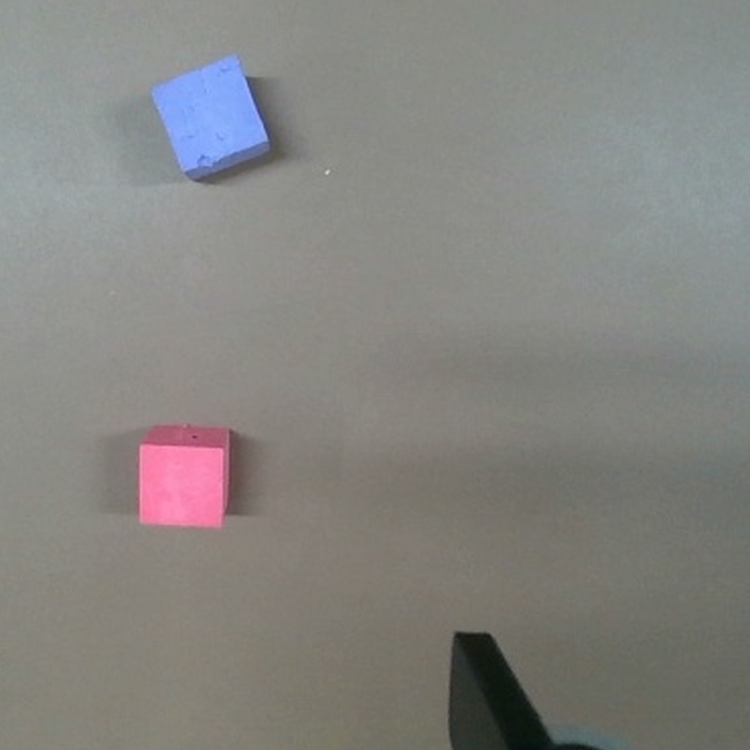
In terms of width, is the red-pink cube seen at 183,475 larger than 2 inches? Reply YES or NO.
Answer:
YES.
Could you work out how the purple-blue cube seen at 211,118 must move to reach the red-pink cube seen at 183,475, in terms of the camera's left/right, up/down and forward/back? Use inches.
Answer:
0.9 inches left, 9.4 inches down, 1.6 inches forward.
